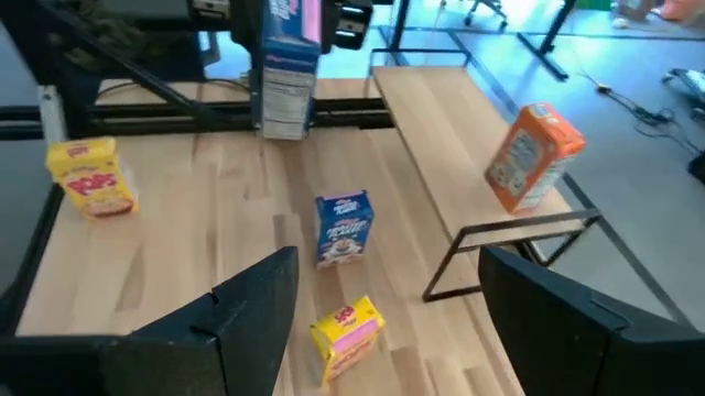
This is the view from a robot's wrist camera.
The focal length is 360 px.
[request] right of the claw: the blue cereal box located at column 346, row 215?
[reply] No
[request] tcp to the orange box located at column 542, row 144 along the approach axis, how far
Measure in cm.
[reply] ~30.8 cm
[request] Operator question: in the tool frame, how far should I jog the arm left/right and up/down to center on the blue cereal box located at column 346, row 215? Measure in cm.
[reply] Left by 2.8 cm, then down by 12.8 cm
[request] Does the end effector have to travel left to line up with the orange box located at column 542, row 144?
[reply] No
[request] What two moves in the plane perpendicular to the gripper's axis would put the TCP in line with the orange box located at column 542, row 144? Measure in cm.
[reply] Right by 19.8 cm, then down by 2.9 cm
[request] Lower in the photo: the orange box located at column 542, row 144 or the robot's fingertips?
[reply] The robot's fingertips
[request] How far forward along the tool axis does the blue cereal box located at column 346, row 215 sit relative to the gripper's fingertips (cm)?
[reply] ~33.3 cm
